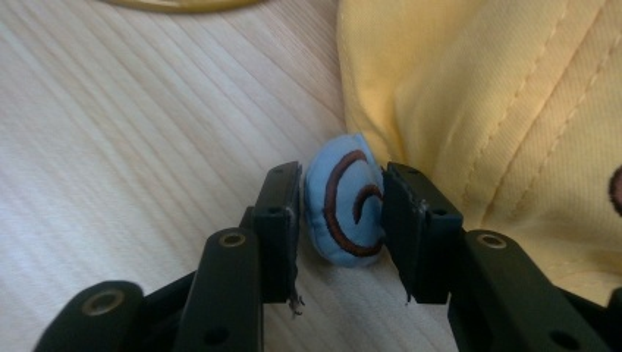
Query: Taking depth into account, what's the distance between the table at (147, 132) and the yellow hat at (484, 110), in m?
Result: About 0.109 m, straight-line.
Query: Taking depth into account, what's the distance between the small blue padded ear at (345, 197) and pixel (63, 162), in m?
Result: About 0.092 m, straight-line.
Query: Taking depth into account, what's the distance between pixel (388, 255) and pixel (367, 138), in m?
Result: About 0.045 m, straight-line.
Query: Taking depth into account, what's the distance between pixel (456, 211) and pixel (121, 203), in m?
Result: About 0.100 m, straight-line.
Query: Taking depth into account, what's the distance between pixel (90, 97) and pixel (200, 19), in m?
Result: About 0.052 m, straight-line.
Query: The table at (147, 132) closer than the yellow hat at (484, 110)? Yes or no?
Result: No.
